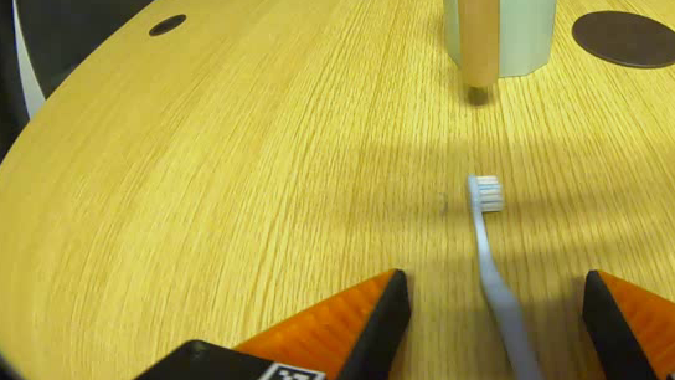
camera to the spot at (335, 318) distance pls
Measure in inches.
Roughly 4.5 in.
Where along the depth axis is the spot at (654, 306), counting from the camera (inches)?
It's roughly 3.3 in from the lens.
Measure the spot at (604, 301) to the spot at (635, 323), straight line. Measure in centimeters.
1.6 cm or so.
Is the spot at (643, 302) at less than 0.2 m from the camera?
yes
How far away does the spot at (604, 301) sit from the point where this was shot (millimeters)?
Depth: 96 mm.
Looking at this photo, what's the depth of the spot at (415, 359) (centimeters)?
The depth is 13.0 cm.
